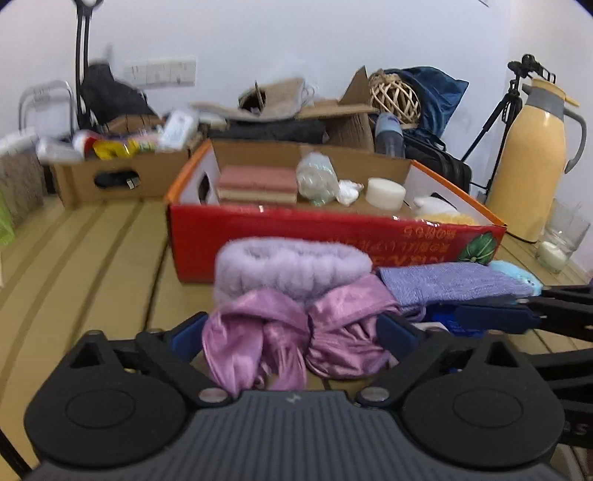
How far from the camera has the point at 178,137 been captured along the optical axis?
319 mm

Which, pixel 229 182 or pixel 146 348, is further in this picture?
pixel 229 182

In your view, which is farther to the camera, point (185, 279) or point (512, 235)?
point (512, 235)

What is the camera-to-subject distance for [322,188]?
0.348 metres

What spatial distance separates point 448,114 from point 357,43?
395mm

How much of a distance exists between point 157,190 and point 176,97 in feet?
2.046

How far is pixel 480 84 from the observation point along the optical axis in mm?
891

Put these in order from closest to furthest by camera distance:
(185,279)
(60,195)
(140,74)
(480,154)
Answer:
(185,279)
(60,195)
(140,74)
(480,154)

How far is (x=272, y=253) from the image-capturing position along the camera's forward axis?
6.51 inches

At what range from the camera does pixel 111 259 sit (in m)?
0.225

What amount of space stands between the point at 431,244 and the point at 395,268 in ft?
0.176

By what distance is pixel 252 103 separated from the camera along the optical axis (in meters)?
0.633

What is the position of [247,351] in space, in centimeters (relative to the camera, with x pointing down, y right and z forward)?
(4.3, -2.0, 10.7)

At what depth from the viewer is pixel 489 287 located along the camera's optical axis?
0.171m

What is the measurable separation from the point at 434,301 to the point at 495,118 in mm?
1017

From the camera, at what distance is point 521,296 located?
158mm

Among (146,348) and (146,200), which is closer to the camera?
(146,348)

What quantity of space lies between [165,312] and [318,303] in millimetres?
115

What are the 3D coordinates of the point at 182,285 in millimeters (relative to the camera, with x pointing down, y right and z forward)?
(31, -93, 212)

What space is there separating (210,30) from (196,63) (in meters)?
0.124

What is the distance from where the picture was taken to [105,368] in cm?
5.7

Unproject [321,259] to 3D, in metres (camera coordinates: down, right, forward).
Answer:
(0.007, 0.016, 0.169)

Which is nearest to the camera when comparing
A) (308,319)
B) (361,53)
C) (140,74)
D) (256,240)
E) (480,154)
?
(308,319)
